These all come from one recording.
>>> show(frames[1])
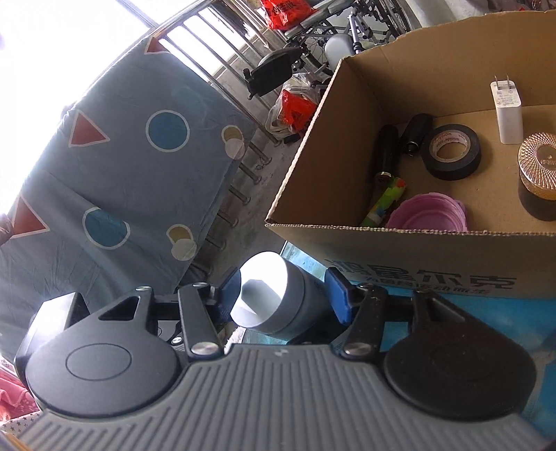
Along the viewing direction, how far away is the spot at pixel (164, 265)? 43.5 inches
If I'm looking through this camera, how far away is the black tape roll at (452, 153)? 8.7 inches
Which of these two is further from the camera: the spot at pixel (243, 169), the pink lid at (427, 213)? The spot at pixel (243, 169)
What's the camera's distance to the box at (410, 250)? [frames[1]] 4.9 inches
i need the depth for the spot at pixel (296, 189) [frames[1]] 7.5 inches
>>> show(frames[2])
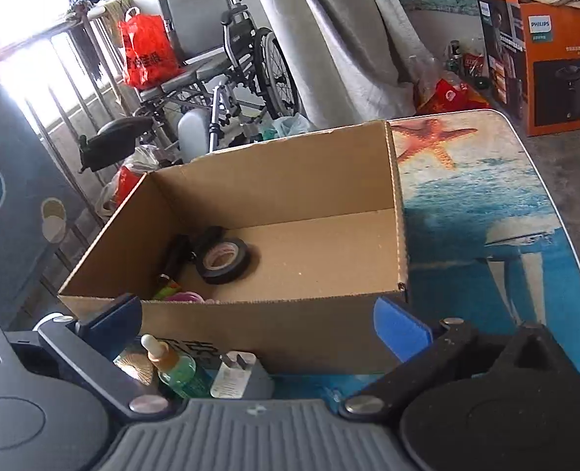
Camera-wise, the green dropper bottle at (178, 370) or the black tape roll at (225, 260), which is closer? The green dropper bottle
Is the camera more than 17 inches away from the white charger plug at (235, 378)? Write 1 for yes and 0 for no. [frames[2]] 0
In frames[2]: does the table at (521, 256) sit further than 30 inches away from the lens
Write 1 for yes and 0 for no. 0
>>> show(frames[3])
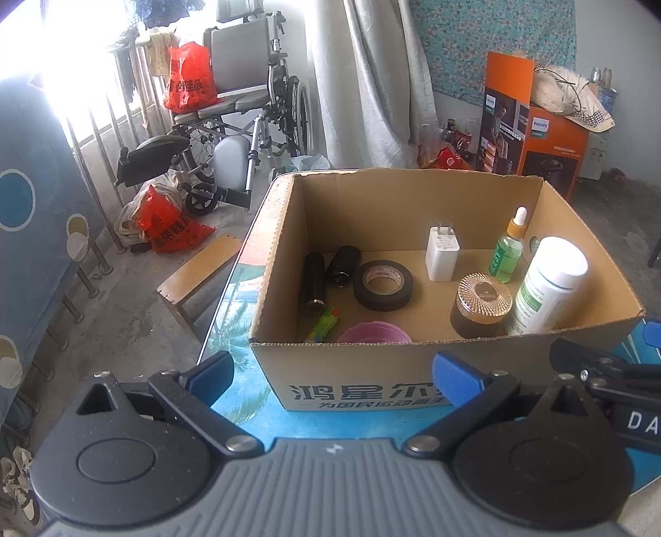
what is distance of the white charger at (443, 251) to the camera 12.7 inches
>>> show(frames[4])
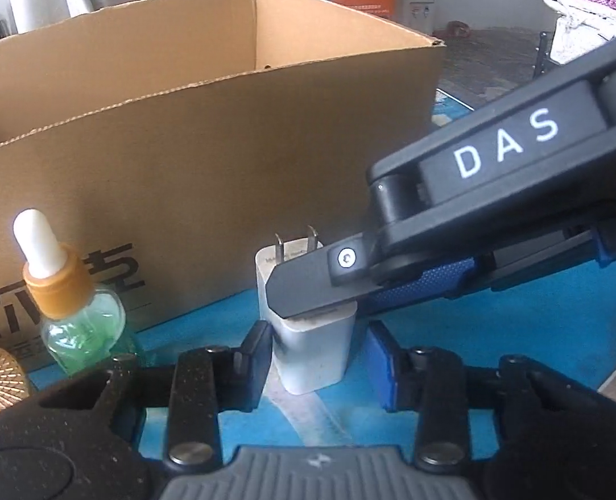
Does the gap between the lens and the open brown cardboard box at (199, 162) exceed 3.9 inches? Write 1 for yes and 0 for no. 1
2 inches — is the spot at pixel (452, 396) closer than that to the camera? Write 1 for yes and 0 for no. 0
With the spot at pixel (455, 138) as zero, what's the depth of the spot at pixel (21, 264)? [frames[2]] 25.1 inches
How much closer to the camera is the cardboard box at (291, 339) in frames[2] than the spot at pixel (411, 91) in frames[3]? 35.2 inches
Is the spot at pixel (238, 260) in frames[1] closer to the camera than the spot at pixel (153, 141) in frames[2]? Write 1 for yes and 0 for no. 1
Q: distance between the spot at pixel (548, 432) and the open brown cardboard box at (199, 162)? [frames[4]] 5.5 inches
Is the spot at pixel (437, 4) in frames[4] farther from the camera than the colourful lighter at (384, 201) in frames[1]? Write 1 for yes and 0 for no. 1
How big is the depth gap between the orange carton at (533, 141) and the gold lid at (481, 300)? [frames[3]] 31.9 inches
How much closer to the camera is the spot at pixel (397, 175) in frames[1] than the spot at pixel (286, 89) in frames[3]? 41.3 inches
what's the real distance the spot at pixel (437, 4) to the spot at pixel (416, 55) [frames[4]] 104.3 inches
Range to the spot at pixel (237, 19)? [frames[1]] 55.5 inches
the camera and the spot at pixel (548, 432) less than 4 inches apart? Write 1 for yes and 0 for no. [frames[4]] 1
